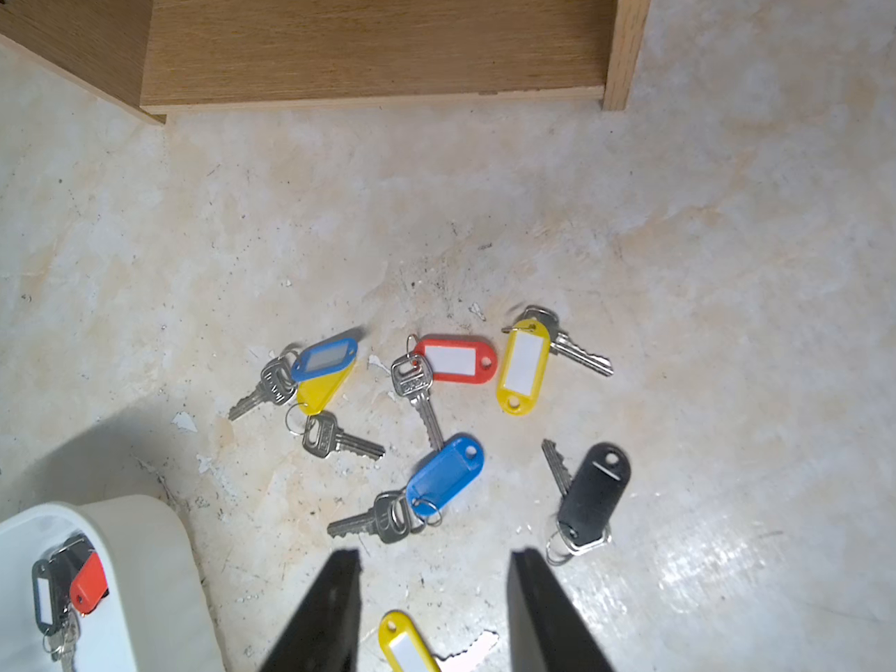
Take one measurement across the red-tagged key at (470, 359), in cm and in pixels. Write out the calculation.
Physical size ~ 4.0 cm
Opposite edges: (425, 357), (497, 361)
Apparent size = sqrt((497 - 425)**2 + (361 - 357)**2) = 72 px
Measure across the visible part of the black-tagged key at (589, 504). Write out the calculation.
Physical size ~ 5.1 cm
Opposite edges: (572, 543), (616, 446)
Apparent size = sqrt((616 - 572)**2 + (543 - 446)**2) = 107 px
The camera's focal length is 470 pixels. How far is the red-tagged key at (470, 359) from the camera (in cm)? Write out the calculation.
Distance = focal length * physical size / apparent size = 470 * 4.0 / 72 = 26.1 cm
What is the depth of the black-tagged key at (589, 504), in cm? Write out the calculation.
Distance = focal length * physical size / apparent size = 470 * 5.1 / 107 = 22.4 cm
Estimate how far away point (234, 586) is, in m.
0.296
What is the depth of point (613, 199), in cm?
25.0
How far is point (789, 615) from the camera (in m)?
0.212
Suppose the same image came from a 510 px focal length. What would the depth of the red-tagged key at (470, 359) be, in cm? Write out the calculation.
Distance = focal length * physical size / apparent size = 510 * 4.0 / 72 = 28.3 cm
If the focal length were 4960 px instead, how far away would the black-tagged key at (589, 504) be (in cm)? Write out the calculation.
Distance = focal length * physical size / apparent size = 4960 * 5.1 / 107 = 236.4 cm
